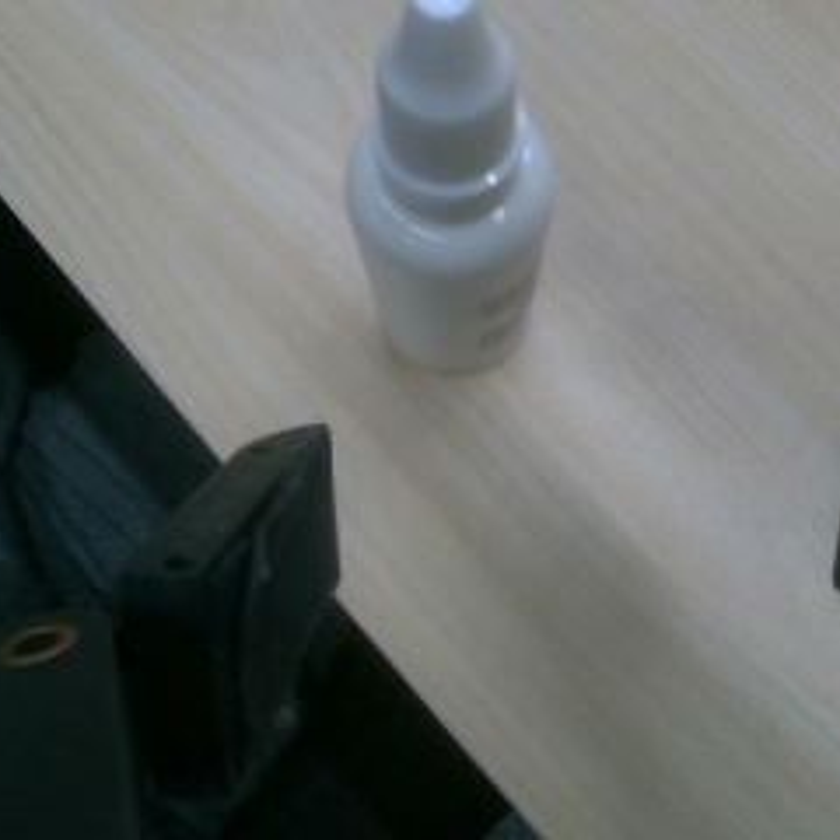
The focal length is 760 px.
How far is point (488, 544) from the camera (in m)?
0.15
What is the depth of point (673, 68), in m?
0.17
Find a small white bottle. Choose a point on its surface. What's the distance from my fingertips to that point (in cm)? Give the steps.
Where the fingertips would meet: pixel (576, 478), depth ≈ 11.2 cm
Small white bottle: pixel (453, 201), depth ≈ 9.8 cm
Ahead = object depth - fingertip depth = 9.8 - 11.2 = -1.4 cm
Right of the fingertips ≈ -1.7 cm
Down from the fingertips ≈ -3.7 cm
Straight-line distance = sqrt(ahead^2 + right^2 + down^2) = sqrt((-1.4)^2 + (-1.7)^2 + (-3.7)^2) = 4.3 cm
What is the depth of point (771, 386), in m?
0.16
